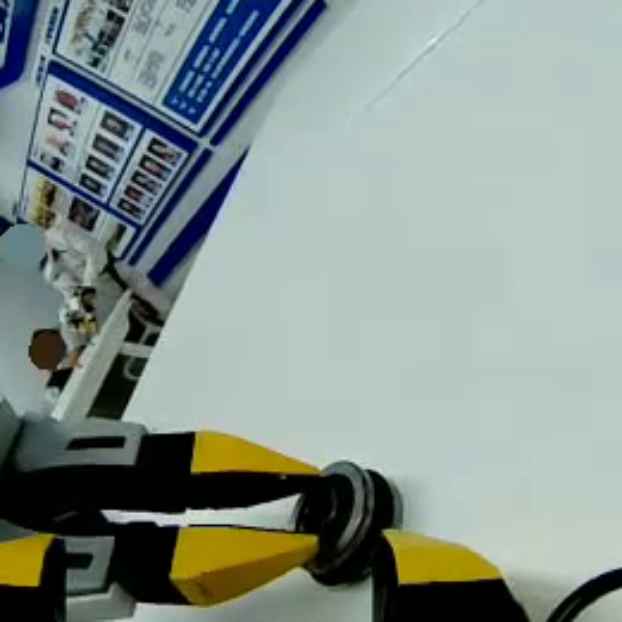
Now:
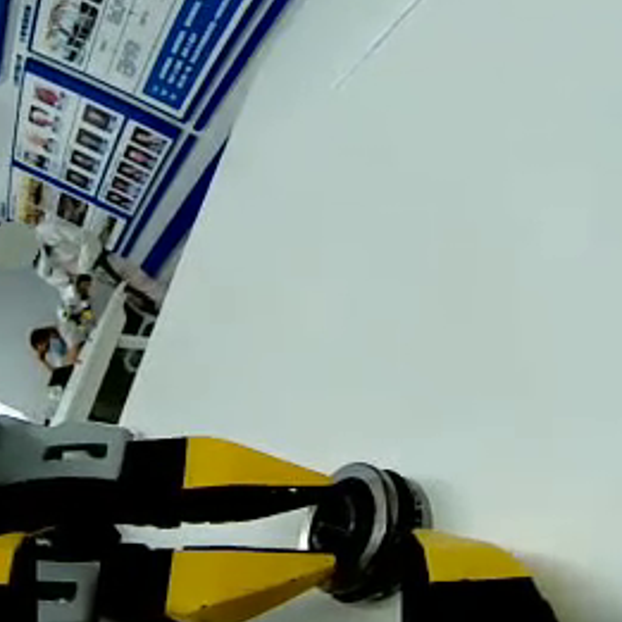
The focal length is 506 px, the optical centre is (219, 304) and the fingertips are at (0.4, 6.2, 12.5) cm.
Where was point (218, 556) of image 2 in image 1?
[217, 532]
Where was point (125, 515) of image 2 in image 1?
[137, 501]
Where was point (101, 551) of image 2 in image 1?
[115, 527]
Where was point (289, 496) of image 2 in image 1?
[280, 484]
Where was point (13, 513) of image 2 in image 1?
[38, 497]
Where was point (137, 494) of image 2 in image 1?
[150, 477]
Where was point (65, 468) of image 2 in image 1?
[87, 456]
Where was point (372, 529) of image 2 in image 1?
[350, 516]
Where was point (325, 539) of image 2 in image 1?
[309, 523]
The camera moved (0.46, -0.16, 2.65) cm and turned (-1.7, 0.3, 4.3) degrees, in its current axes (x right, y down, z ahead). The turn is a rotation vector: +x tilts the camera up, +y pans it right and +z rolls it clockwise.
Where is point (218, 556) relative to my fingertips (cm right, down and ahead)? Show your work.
Match in image 1: (217, 532)
Lens distortion: too large to triangulate
Estimated depth ~ 13.1 cm
Right of the camera ~ 0.0 cm
Down from the camera ~ 7.2 cm
Offset = (right, down, depth) - fingertips = (0.0, 7.2, 13.1) - (0.4, 6.2, 12.5) = (-0.4, 1.0, 0.6) cm
Would closing now pinch that exact spot? maybe
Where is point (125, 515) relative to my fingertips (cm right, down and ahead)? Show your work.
Match in image 1: (137, 501)
Lens distortion: too large to triangulate
Estimated depth ~ 16.0 cm
Right of the camera ~ -3.2 cm
Down from the camera ~ 7.2 cm
Offset = (right, down, depth) - fingertips = (-3.2, 7.2, 16.0) - (0.4, 6.2, 12.5) = (-3.6, 1.0, 3.5) cm
Would closing now pinch that exact spot? no
